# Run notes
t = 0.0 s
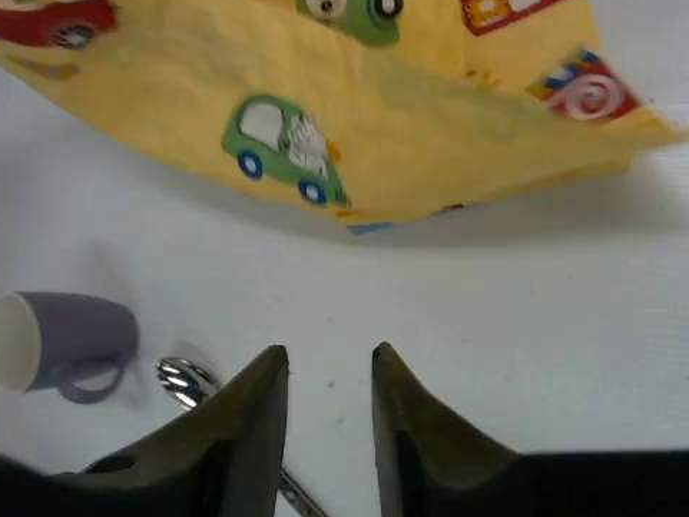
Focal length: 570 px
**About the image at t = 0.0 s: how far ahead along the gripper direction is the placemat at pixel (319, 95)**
158 millimetres

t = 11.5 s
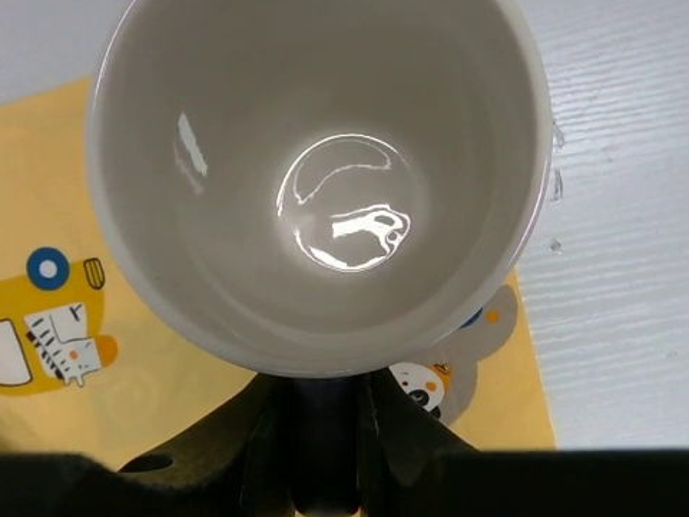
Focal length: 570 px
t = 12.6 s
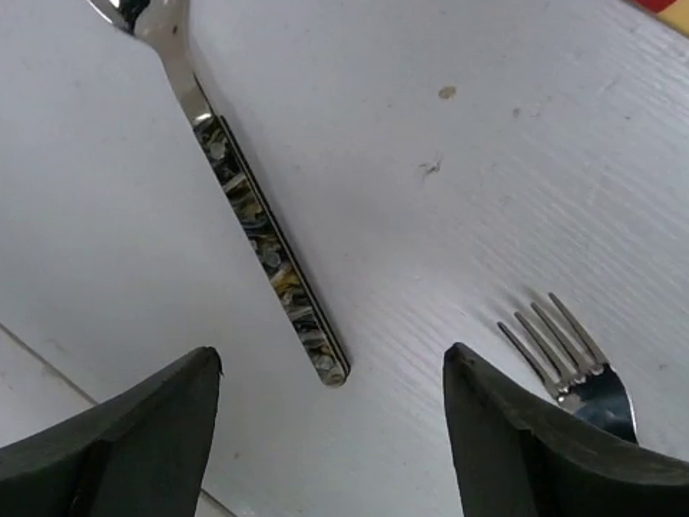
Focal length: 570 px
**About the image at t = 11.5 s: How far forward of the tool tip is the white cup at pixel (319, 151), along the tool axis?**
32 millimetres

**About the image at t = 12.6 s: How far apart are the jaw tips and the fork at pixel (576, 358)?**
104 millimetres

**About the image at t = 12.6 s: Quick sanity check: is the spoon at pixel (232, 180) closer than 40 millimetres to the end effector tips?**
No

